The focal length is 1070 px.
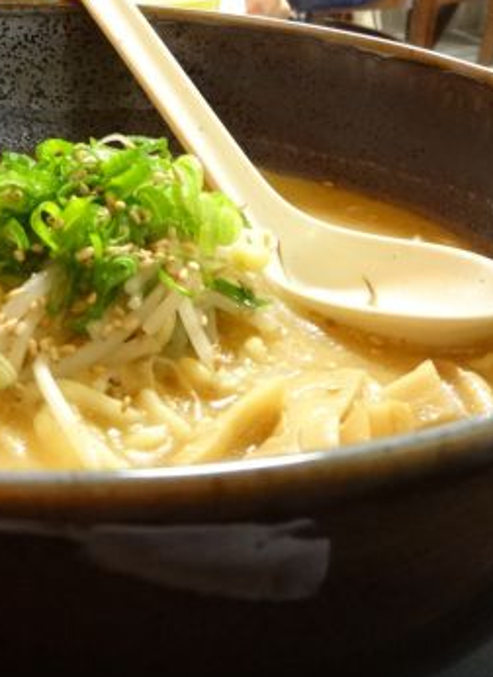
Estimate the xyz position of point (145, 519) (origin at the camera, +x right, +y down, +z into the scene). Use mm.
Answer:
(-26, 46, 283)

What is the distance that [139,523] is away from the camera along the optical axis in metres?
0.28

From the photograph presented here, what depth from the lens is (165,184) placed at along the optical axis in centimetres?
72

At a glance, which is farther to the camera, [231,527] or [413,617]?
[413,617]

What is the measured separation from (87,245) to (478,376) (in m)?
0.26

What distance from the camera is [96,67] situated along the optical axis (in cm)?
93

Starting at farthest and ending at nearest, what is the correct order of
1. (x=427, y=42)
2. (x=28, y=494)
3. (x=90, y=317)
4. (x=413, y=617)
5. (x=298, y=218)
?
(x=427, y=42) > (x=298, y=218) > (x=90, y=317) > (x=413, y=617) > (x=28, y=494)

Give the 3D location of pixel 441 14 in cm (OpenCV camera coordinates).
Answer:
(110, -182, 585)

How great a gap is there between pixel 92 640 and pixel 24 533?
49mm

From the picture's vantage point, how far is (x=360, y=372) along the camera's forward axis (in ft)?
2.21

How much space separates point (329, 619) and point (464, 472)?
0.22ft

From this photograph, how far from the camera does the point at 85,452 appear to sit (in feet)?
1.89

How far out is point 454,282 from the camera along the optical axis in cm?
76

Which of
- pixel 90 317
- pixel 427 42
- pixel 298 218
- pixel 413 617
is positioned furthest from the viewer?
pixel 427 42

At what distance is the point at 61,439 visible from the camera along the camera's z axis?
0.59 m

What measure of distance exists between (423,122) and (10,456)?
1.44 feet

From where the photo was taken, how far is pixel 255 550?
1.00 ft

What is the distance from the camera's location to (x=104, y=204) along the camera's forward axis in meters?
0.70

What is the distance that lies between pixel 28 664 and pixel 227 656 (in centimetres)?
6

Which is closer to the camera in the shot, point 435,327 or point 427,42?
point 435,327

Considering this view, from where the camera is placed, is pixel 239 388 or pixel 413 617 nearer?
pixel 413 617

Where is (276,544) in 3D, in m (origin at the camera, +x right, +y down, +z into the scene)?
(0.01, 0.06, 0.30)

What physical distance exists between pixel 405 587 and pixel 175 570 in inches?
3.4
